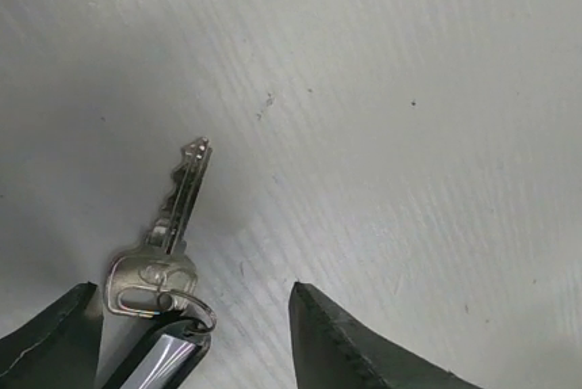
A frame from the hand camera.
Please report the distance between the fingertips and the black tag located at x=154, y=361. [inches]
1.3
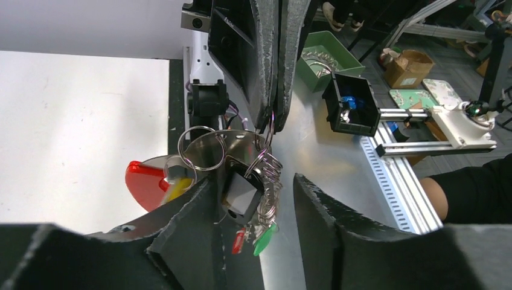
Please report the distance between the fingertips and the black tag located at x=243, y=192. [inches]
0.7
